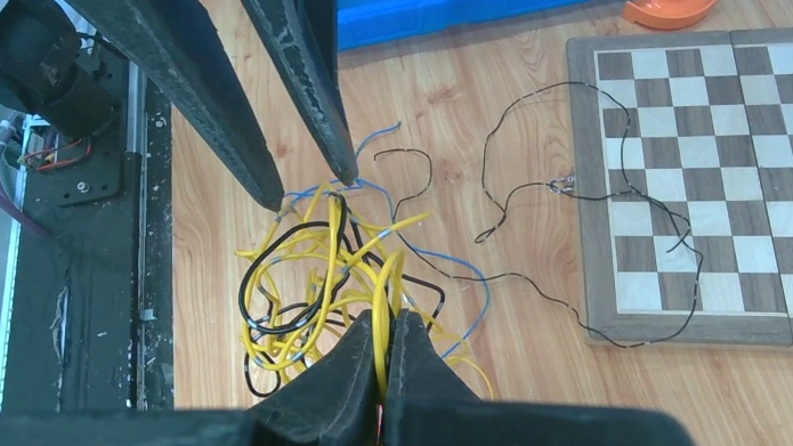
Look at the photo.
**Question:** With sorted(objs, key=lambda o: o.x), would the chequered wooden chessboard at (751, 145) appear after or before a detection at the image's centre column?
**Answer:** After

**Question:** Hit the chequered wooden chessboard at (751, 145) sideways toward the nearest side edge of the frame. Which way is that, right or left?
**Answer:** Right

